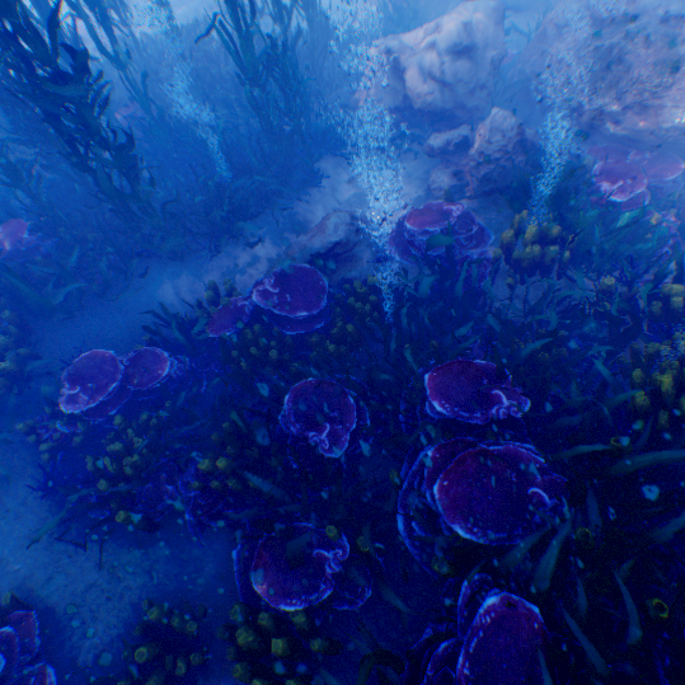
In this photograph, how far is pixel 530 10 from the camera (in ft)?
41.4

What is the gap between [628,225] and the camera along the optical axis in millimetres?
5915

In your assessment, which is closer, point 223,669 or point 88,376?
point 223,669

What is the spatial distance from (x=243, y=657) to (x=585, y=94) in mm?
10663

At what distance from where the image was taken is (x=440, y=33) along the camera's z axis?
28.9 ft

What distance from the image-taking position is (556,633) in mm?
2974

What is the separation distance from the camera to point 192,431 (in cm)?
623

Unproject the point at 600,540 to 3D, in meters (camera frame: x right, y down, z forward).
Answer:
(2.04, 1.57, 3.09)

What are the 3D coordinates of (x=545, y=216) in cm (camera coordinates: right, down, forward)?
(348, -214, 688)

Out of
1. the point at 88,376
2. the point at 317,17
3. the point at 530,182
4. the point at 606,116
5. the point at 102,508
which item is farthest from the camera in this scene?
the point at 317,17

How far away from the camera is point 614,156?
7.92 meters

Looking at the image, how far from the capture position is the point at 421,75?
27.9ft

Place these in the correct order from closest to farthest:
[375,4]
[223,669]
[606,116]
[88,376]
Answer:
1. [223,669]
2. [88,376]
3. [606,116]
4. [375,4]

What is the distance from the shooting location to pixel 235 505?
16.6ft

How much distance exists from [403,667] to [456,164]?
331 inches

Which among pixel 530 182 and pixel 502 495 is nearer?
pixel 502 495

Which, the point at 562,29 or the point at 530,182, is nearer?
the point at 530,182

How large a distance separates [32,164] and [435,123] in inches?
316

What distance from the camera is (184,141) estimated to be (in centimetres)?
1029

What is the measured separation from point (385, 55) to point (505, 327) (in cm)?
719

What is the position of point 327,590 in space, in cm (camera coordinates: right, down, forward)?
(-14, 241, 390)

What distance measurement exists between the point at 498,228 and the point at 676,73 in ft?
12.1

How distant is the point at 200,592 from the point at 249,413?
2.36 meters
